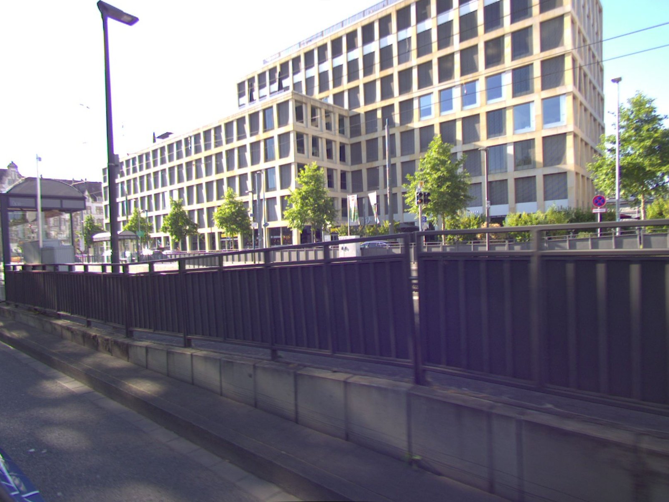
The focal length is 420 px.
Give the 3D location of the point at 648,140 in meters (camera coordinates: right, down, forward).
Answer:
(16.18, -5.54, 21.78)

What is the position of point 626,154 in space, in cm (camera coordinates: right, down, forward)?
(1636, -524, 2367)

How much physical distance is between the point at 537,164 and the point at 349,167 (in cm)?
2437

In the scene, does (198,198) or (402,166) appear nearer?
(402,166)

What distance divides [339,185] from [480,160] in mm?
18480

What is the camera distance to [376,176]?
2184 inches

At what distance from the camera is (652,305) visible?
1.89 m

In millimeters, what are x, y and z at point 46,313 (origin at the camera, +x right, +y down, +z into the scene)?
(-5567, 1178, 7966)

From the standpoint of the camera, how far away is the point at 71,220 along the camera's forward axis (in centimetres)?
1085

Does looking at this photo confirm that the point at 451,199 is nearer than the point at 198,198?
Yes

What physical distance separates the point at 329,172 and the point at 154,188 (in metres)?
33.3

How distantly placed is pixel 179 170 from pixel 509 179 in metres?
49.5

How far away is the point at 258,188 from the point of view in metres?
45.3

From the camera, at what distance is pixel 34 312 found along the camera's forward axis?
26.6ft

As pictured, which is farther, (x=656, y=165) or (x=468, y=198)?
(x=468, y=198)

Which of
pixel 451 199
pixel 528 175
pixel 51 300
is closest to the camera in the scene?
pixel 51 300

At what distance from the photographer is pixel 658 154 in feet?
72.2

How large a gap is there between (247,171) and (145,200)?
2958 centimetres

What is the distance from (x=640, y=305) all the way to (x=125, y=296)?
5330 millimetres

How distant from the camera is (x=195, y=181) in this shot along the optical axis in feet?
210

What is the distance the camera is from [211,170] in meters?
60.8

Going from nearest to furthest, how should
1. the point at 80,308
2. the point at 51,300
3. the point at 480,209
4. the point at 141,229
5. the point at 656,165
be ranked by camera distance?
the point at 80,308 < the point at 51,300 < the point at 656,165 < the point at 480,209 < the point at 141,229

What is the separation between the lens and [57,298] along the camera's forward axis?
7.11 meters
